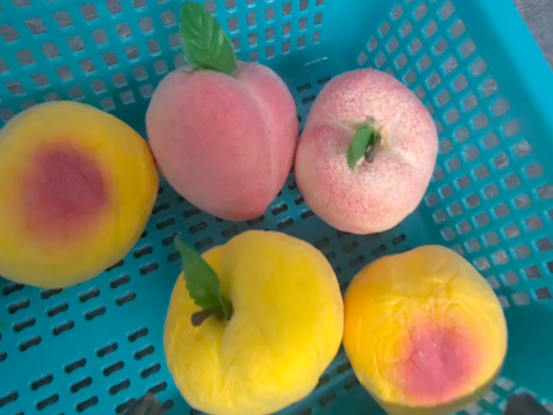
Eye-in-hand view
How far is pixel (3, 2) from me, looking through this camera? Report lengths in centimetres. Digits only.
17.4
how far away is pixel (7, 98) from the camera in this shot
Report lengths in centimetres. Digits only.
21.2
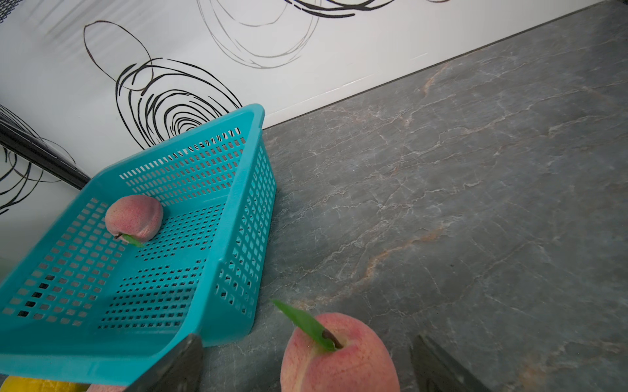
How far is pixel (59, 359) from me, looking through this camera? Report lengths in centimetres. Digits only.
15.3
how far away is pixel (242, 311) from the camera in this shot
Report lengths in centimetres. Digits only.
20.2
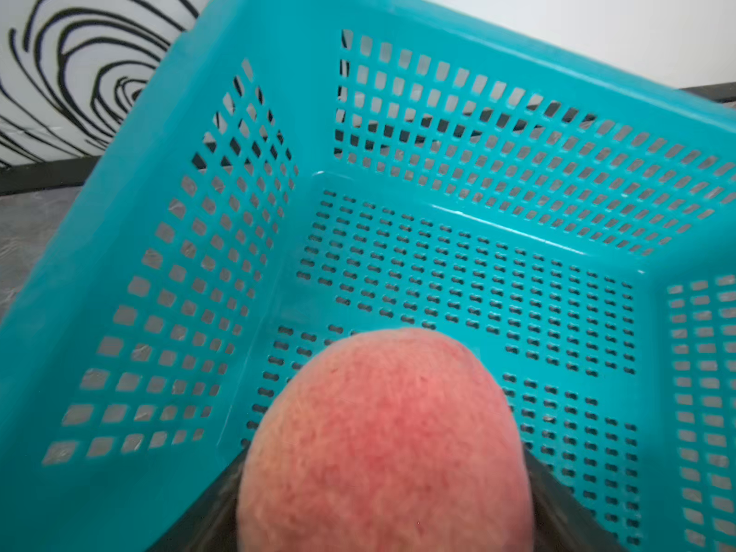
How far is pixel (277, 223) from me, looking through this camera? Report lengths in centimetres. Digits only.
20.3
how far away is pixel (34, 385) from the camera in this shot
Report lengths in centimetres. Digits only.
8.7
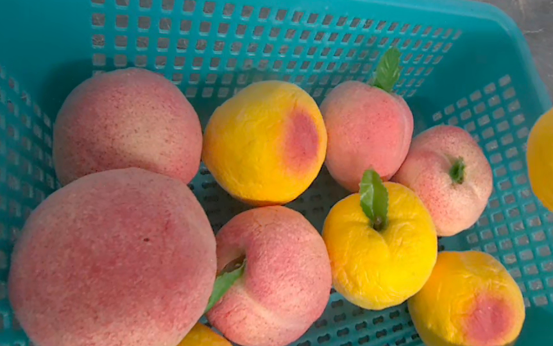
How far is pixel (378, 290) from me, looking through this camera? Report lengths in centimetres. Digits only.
25.7
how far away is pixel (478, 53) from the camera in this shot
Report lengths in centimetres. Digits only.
33.3
